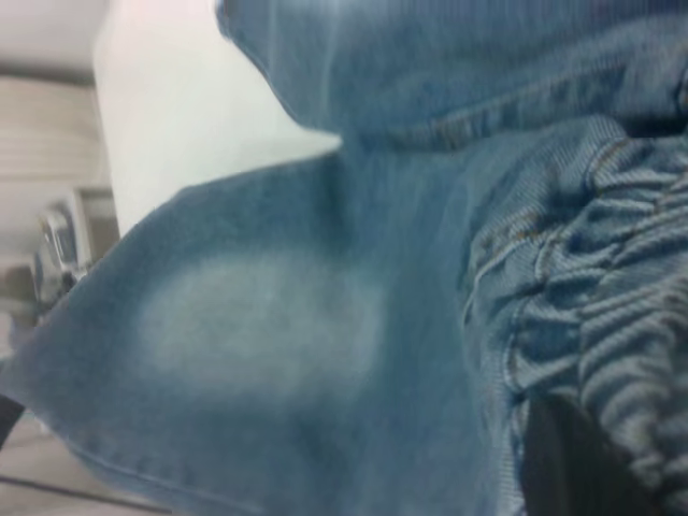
- the spot at pixel [19, 274] range from camera: 283.5 centimetres
- the spot at pixel [238, 120] depth from viewpoint: 53.8 centimetres
- camera depth of the spot at pixel [152, 38]: 71.0 centimetres
